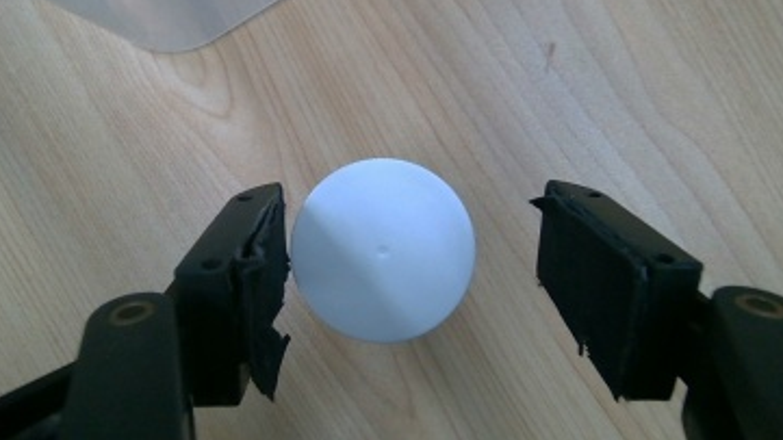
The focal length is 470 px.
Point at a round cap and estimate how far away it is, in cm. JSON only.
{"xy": [382, 233], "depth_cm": 10.0}
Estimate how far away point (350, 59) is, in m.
0.15
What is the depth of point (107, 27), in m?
0.15
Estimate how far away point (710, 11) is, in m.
0.15
